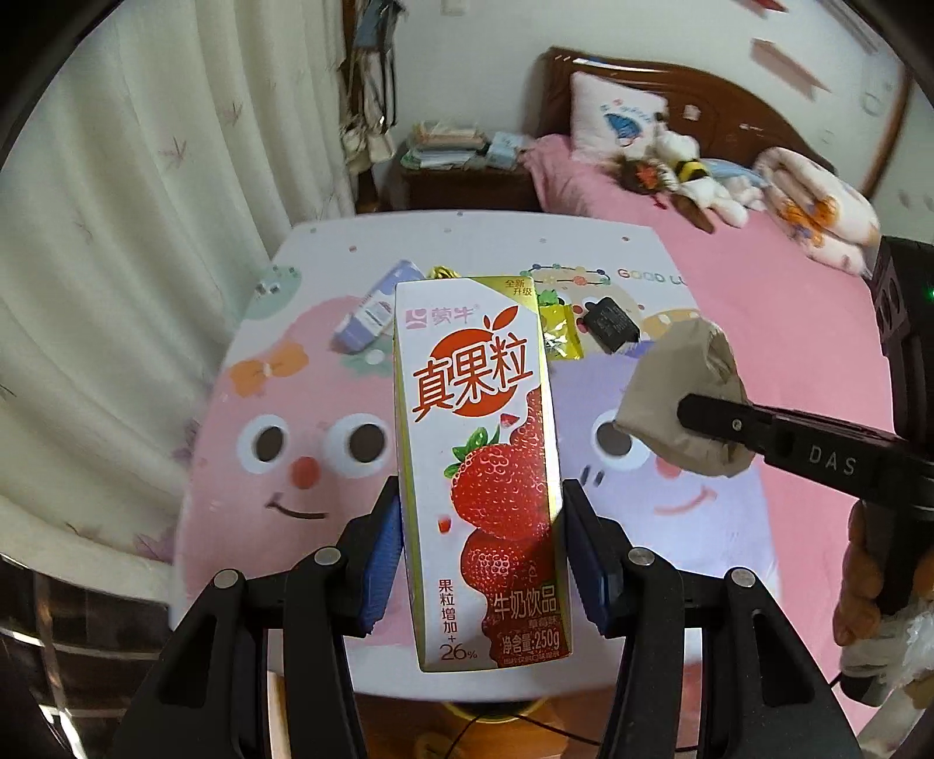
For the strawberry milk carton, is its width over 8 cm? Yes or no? No
